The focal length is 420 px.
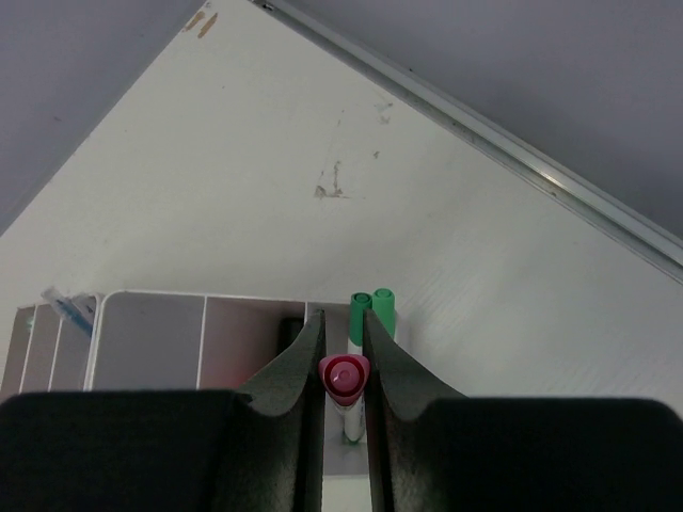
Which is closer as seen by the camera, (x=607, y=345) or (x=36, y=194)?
(x=607, y=345)

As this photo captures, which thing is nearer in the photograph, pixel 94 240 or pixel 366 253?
pixel 366 253

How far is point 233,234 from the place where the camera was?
0.37 m

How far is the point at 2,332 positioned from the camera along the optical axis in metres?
0.41

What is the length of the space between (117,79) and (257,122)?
0.19m

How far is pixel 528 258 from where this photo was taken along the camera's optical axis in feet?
0.98

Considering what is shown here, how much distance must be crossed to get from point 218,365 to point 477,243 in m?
0.20

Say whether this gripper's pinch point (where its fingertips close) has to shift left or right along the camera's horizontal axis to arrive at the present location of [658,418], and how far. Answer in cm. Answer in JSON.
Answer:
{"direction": "right", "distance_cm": 2.6}

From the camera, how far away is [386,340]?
118 millimetres

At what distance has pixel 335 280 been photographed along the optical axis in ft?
1.09

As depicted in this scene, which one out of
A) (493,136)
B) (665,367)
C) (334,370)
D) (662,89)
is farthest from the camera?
(493,136)

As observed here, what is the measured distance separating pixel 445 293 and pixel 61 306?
9.82 inches

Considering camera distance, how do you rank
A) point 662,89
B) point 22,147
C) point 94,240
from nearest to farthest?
point 662,89, point 94,240, point 22,147

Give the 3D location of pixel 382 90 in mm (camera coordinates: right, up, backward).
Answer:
(28, 149, -361)

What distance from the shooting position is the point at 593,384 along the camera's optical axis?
0.27 meters

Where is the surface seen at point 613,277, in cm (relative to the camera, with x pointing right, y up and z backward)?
(17.9, -1.0, -28.3)

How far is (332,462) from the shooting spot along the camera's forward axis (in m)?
0.24

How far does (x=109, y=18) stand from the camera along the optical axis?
41.8cm

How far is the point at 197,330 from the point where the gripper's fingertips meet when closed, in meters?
0.13

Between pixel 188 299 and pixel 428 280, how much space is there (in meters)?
0.17

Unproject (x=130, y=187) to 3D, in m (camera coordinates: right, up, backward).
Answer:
(-0.215, 0.074, -0.408)

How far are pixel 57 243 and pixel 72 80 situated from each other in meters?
0.17

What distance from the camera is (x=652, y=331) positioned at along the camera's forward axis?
10.62 inches

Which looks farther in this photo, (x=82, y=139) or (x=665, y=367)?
(x=82, y=139)

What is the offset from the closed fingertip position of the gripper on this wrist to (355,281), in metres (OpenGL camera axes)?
(0.006, 0.004, -0.179)

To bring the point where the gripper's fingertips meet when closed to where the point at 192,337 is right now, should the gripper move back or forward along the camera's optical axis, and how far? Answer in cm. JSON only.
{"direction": "forward", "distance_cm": 9.5}

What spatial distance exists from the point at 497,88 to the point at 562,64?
64 mm
